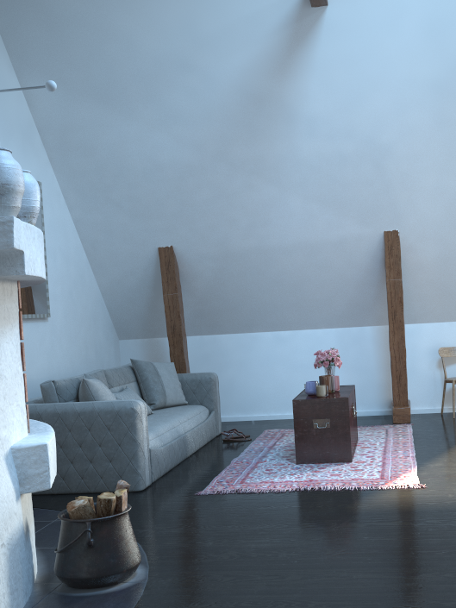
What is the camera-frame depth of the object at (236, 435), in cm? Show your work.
Edge pixels: (222, 436), (250, 436)
Actual size parallel to the image plane ≈ 26.4 cm
Size in the image = 250 - 222 = 28 px
Focal length ≈ 760 px
Distance = focal length × actual size / size in the image = 760 × 26.4 / 28 = 716.6 cm
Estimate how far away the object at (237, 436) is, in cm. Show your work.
Edge pixels: (221, 438), (250, 436)
Actual size parallel to the image plane ≈ 26.8 cm
Size in the image = √((250 - 221)² + (438 - 436)²) = 29 px
Distance = focal length × actual size / size in the image = 760 × 26.8 / 29 = 702.3 cm
